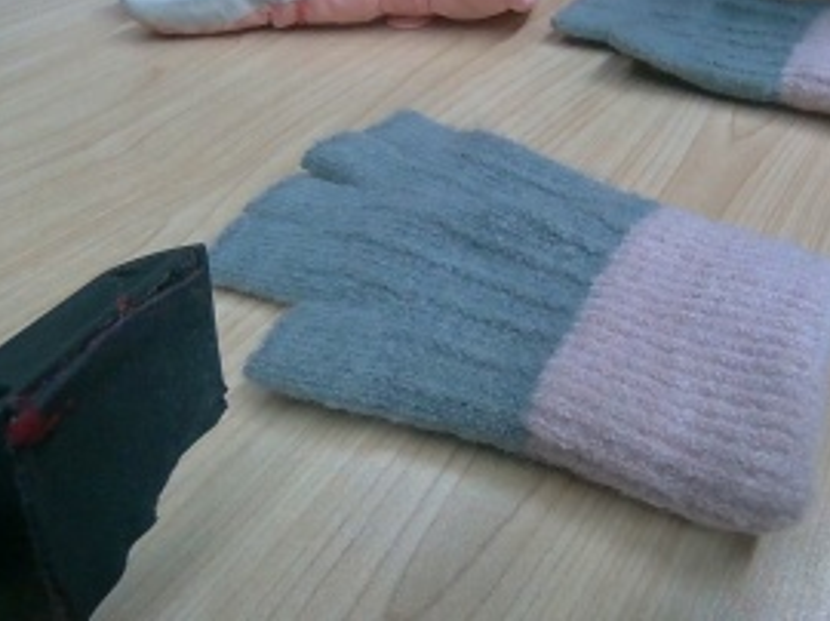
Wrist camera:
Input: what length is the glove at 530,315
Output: About 15.5 cm.
